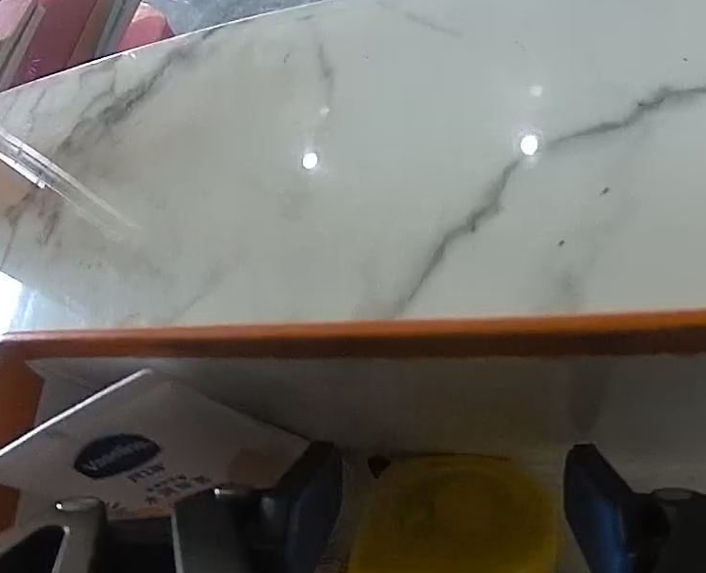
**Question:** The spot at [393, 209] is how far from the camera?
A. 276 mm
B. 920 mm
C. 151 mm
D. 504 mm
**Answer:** A. 276 mm

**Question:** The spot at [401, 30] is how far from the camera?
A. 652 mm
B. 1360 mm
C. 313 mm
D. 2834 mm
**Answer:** C. 313 mm

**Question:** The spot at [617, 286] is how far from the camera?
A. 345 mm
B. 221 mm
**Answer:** B. 221 mm

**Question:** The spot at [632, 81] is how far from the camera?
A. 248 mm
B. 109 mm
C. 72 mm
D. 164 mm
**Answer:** A. 248 mm

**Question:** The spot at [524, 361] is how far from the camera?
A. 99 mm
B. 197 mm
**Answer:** A. 99 mm

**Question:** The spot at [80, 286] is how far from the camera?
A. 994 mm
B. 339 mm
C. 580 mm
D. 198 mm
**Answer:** B. 339 mm

